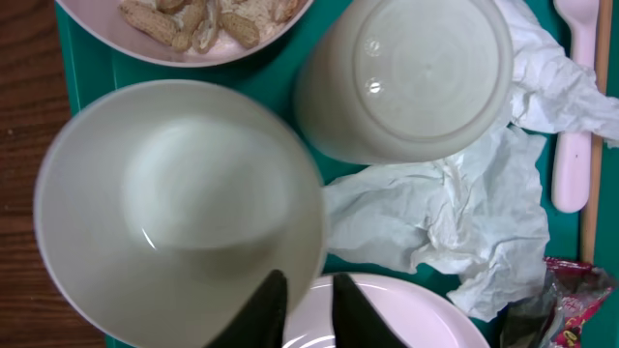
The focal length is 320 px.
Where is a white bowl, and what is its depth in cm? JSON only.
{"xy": [179, 198], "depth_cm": 17.3}
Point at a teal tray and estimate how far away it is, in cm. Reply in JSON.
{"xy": [102, 71], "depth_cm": 16.1}
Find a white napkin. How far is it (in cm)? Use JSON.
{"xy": [448, 213], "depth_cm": 16.7}
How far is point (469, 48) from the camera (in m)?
0.09
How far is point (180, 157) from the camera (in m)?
0.17
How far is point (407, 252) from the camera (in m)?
0.18
